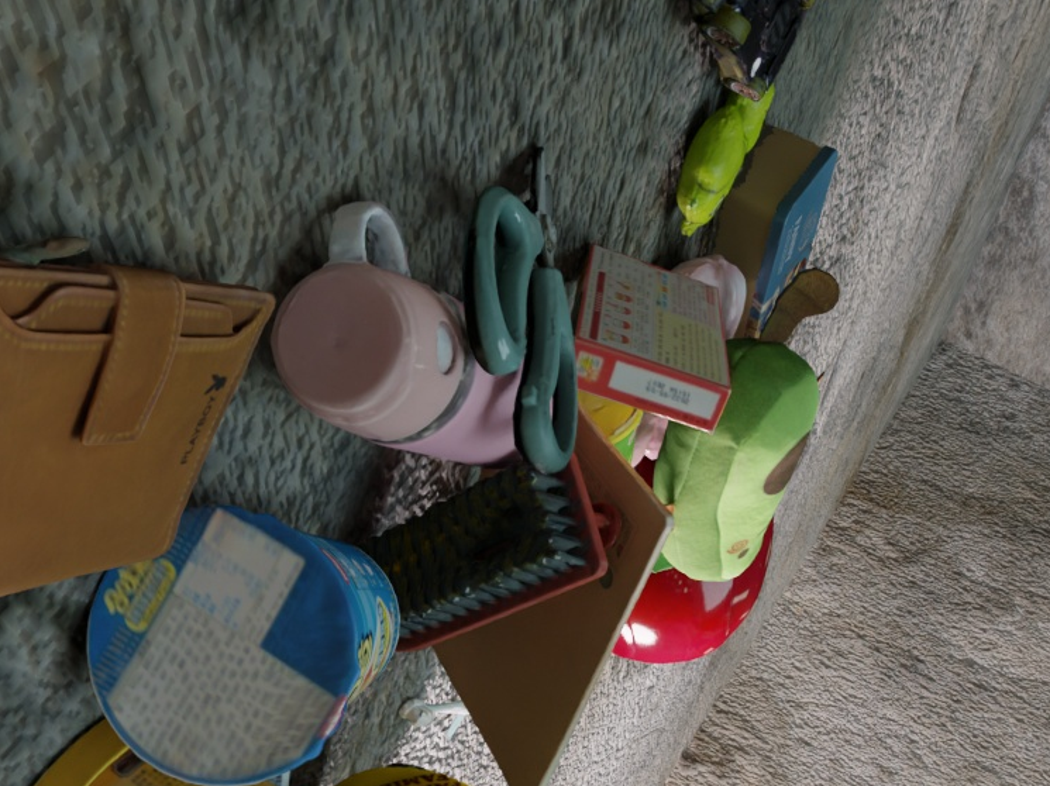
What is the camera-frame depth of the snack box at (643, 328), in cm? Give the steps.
Opposite edges: (575, 312), (728, 364)
Physical size across the line of sight ≈ 8.2 cm
Apparent size = √((728 − 575)² + (364 − 312)²) = 162 px
Focal length ≈ 1290 px
Distance from the camera = focal length × physical size ÷ apparent size = 1290 × 8.2 ÷ 162 = 65.3 cm
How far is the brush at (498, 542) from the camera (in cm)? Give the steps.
Opposite edges: (391, 587), (594, 507)
Physical size across the line of sight ≈ 10.5 cm
Apparent size = √((594 − 391)² + (587 − 507)²) = 218 px
Distance from the camera = focal length × physical size ÷ apparent size = 1290 × 10.5 ÷ 218 = 62.1 cm
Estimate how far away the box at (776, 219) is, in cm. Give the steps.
Opposite edges: (822, 145), (738, 335)
Physical size across the line of sight ≈ 15.0 cm
Apparent size = √((822 − 738)² + (335 − 145)²) = 208 px
Distance from the camera = focal length × physical size ÷ apparent size = 1290 × 15.0 ÷ 208 = 93.0 cm
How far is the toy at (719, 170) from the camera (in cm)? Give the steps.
Opposite edges: (771, 86), (688, 236)
Physical size across the line of sight ≈ 10.4 cm
Apparent size = √((771 − 688)² + (236 − 86)²) = 171 px
Distance from the camera = focal length × physical size ÷ apparent size = 1290 × 10.4 ÷ 171 = 78.5 cm
